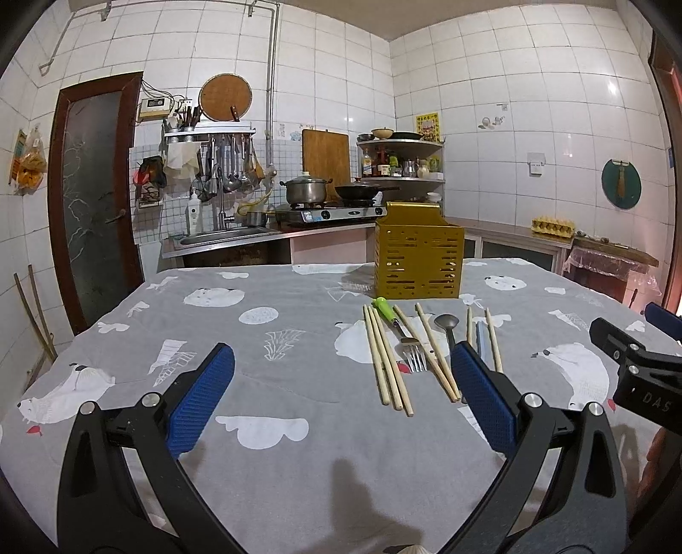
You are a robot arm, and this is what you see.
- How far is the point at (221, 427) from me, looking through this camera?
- 17.7 cm
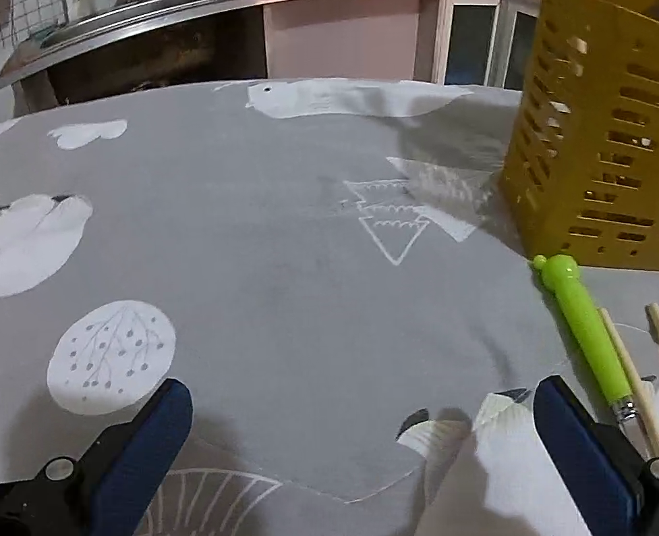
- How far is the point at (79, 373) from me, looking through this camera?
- 14.6 cm
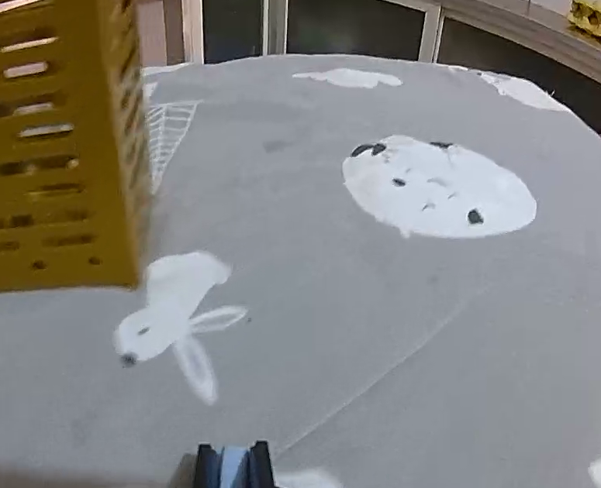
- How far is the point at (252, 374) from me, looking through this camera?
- 14.2 cm
